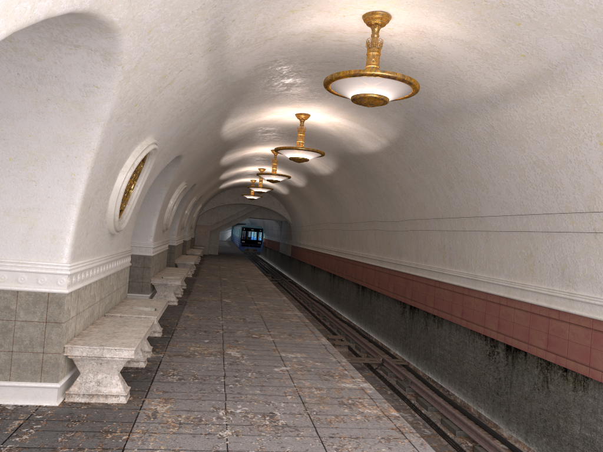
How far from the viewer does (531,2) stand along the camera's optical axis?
4544 mm

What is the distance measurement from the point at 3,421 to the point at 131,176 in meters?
2.99

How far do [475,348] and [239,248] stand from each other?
39.0m

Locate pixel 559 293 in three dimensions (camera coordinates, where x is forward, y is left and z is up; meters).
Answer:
(6.57, -3.25, -0.85)

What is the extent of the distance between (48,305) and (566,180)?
18.6 feet

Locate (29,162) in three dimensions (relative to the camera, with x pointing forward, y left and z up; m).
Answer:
(4.39, 2.28, 0.53)

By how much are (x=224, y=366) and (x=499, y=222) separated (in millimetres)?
4580

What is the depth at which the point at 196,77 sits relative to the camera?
18.7 feet

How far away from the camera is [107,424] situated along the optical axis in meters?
4.21

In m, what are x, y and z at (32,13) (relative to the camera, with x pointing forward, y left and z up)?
(2.36, 1.22, 0.96)

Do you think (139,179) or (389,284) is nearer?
(139,179)

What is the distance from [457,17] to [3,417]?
5.44 m

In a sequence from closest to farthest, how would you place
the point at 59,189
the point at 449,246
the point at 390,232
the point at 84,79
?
the point at 84,79 < the point at 59,189 < the point at 449,246 < the point at 390,232

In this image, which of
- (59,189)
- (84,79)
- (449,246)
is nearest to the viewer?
(84,79)

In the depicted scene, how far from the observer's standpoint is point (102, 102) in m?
4.09

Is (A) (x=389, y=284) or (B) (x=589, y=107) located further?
(A) (x=389, y=284)

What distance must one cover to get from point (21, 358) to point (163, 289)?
20.3 feet

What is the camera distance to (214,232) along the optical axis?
31.4 m

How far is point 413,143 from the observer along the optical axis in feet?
30.2

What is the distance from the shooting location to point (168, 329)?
26.6ft

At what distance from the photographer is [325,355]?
286 inches

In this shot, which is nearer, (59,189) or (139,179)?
(59,189)

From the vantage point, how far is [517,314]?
7.48 meters
